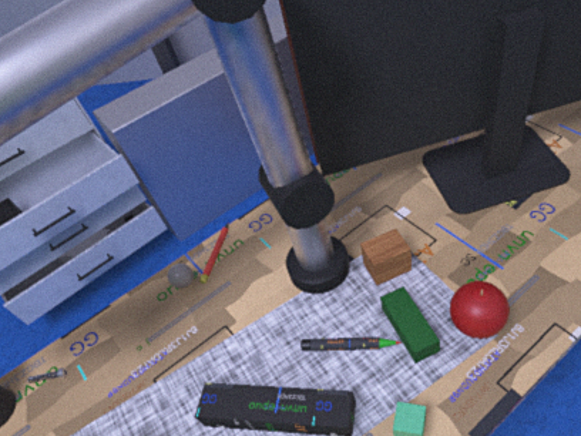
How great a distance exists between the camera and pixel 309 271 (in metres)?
0.736

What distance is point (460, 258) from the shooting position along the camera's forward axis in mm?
733

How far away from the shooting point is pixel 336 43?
633 millimetres

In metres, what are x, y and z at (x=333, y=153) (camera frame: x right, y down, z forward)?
(0.068, -0.098, 0.751)

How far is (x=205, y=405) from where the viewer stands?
0.623 m

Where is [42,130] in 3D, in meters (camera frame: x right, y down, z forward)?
(-0.824, -0.287, 1.795)

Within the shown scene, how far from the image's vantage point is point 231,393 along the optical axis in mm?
625

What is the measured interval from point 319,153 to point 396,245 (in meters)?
0.181

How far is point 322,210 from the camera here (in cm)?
63.6

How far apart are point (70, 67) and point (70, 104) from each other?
61.11 inches

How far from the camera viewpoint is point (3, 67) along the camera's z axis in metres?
0.381

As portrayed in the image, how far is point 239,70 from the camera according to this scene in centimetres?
49.8

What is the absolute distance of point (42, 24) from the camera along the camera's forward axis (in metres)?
0.393

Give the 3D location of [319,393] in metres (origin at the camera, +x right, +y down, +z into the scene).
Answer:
(0.037, 0.221, 0.596)
